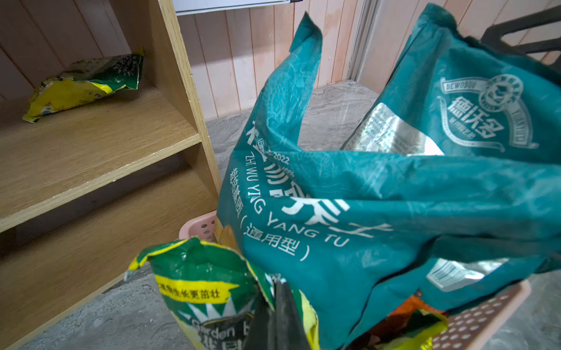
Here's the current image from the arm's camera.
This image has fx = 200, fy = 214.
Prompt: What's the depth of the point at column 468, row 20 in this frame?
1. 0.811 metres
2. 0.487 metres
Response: 2

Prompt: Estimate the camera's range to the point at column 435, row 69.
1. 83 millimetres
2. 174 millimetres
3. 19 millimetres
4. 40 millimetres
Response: 2

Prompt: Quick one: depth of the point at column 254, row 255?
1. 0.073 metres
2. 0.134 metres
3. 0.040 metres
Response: 2

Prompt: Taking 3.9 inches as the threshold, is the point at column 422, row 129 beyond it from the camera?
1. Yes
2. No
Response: 1

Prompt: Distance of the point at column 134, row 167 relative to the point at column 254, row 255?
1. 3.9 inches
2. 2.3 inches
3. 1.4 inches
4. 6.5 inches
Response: 4

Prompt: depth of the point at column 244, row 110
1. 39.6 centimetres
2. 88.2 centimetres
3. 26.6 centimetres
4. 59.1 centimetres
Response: 4

